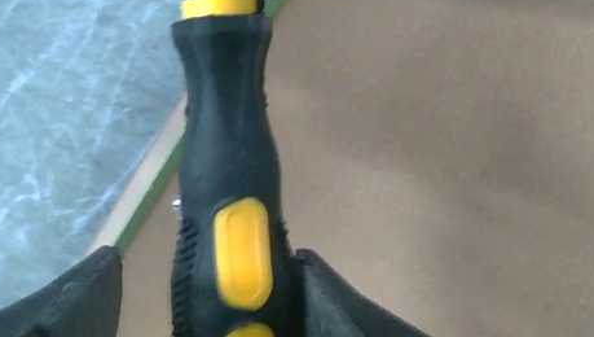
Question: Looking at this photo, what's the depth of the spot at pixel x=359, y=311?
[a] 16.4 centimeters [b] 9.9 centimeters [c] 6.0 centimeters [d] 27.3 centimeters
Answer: [b]

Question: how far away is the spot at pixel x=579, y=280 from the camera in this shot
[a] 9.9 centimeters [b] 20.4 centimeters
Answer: [b]

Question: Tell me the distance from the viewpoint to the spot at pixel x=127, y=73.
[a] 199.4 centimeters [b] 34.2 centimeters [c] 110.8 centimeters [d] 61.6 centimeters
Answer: [b]

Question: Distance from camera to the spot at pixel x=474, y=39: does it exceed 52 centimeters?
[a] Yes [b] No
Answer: [b]

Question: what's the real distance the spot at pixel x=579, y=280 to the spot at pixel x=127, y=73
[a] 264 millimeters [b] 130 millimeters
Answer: [a]

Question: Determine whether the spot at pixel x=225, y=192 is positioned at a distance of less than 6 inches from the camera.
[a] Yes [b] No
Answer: [a]

